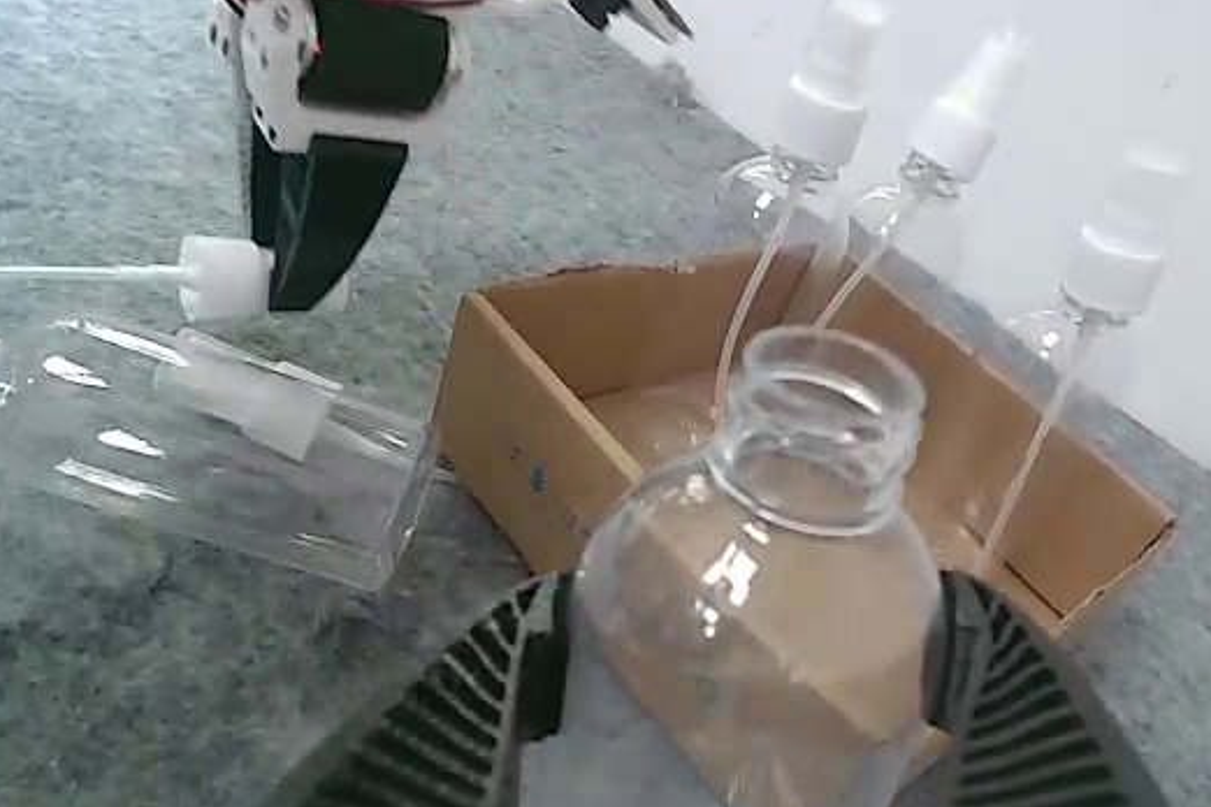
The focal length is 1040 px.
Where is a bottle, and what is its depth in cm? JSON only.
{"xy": [757, 592], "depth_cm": 11.8}
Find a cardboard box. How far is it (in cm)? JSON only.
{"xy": [613, 367], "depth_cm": 33.8}
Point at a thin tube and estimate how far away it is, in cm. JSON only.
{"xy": [799, 177], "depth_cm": 28.1}
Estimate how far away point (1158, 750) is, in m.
0.313
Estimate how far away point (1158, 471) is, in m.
0.450
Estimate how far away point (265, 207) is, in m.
0.267
